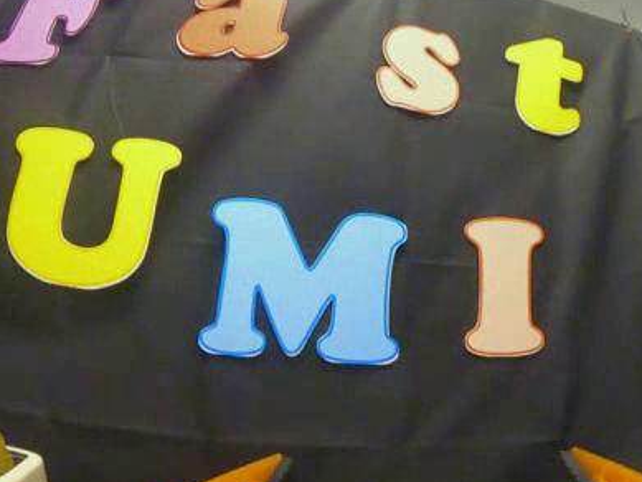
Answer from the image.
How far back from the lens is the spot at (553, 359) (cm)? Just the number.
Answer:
91.0
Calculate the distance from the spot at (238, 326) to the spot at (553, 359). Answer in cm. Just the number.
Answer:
58.3
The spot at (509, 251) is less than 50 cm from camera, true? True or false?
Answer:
False
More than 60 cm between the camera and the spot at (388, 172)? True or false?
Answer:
True
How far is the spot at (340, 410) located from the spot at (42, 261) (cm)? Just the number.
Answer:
62.3
